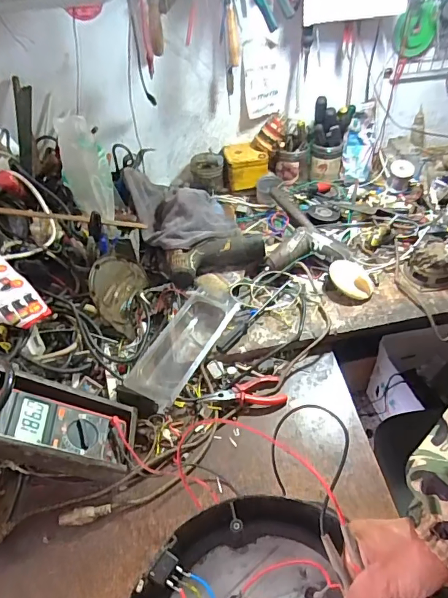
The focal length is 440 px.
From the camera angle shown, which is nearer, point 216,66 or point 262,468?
point 262,468

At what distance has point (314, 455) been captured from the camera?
63.6 centimetres

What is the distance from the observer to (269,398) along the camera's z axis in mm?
698

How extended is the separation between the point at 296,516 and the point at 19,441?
33.9 cm

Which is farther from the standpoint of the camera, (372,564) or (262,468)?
(262,468)

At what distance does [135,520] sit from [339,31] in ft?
3.27

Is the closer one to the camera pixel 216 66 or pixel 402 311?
pixel 402 311

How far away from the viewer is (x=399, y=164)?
1013mm

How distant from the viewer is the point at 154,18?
947 mm

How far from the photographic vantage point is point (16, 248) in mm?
888

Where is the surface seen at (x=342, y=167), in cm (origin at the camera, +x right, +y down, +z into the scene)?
(29.3, -30.8, 109.6)

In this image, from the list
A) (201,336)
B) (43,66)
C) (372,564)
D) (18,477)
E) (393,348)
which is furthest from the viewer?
(393,348)

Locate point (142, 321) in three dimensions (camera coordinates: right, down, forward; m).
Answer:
(-0.154, 0.051, 0.853)

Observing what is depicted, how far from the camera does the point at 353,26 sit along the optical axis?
3.014 feet

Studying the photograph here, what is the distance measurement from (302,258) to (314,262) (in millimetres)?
43

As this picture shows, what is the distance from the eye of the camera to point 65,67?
0.97 m

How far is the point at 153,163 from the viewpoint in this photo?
1.14 m

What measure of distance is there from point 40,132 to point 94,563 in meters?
0.90

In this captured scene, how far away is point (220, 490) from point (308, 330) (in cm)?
32.2

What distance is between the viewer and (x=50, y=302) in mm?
774

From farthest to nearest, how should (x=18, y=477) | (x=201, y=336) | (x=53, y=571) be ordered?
1. (x=201, y=336)
2. (x=18, y=477)
3. (x=53, y=571)

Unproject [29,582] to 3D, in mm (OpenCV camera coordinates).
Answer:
(-246, 362, 527)

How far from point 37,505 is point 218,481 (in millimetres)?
256
